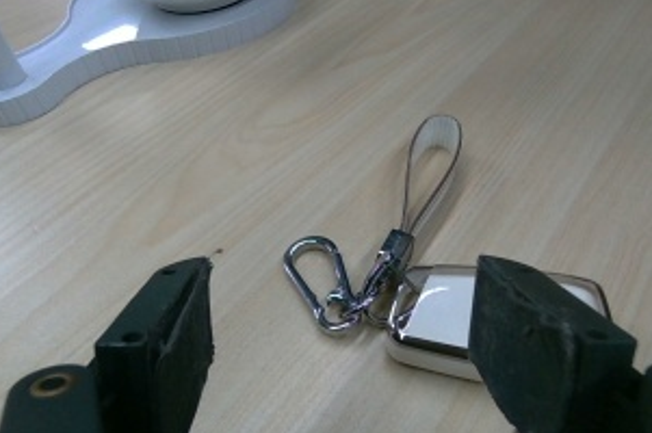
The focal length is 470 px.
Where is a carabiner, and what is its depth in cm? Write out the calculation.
Location: (341, 299)
Opposite edges: (304, 297), (344, 272)
Apparent span = sqrt((344 - 304)**2 + (297 - 272)**2) = 47 px
True span ~ 1.8 cm
Distance from the camera = focal length * true span / apparent span = 470 * 1.8 / 47 = 18.0 cm
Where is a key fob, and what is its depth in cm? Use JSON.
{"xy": [434, 295], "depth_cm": 15.8}
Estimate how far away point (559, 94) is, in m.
0.24
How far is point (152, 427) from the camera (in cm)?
6.9
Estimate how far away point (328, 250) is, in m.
0.19
